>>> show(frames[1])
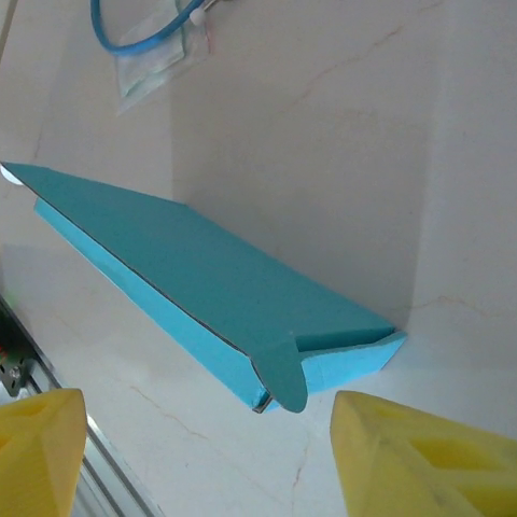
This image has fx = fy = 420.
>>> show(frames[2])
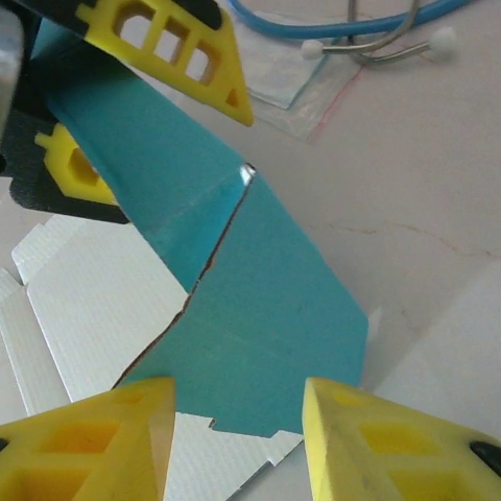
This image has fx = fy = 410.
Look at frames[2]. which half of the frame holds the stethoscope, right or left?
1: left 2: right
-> 2
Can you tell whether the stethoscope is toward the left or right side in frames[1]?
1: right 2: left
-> 2
